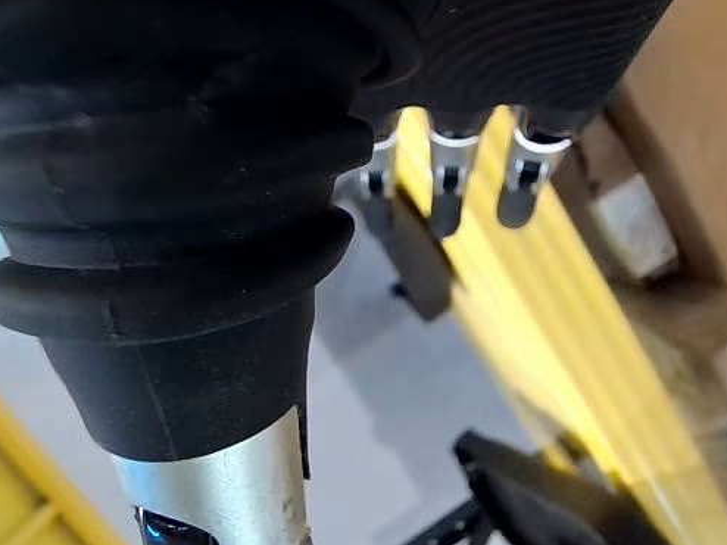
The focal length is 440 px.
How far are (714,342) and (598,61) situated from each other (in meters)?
0.404

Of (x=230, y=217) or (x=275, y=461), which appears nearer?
(x=230, y=217)

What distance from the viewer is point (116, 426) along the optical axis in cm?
7.0

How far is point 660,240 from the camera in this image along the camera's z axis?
0.450 meters

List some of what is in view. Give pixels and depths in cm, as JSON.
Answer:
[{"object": "polished silver collar", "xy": [227, 523], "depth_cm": 8.1}, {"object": "black ribbed cover", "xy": [190, 117], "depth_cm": 5.0}]

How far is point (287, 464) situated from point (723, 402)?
46.1 cm

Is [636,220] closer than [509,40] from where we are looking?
No

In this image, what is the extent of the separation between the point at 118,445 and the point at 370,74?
70 mm

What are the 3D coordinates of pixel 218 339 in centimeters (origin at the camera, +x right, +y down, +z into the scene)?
(-2.1, 1.0, 6.6)

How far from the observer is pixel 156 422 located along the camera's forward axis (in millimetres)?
70

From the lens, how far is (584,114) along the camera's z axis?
107mm

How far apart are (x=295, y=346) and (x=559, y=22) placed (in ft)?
0.222

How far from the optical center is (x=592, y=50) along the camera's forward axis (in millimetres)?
77

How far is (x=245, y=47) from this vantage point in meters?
0.049

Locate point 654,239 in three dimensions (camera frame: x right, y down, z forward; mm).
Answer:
(301, -34, 450)

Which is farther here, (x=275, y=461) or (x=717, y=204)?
(x=717, y=204)

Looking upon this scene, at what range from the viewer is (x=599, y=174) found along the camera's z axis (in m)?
0.438

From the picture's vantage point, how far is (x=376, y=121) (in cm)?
10.4
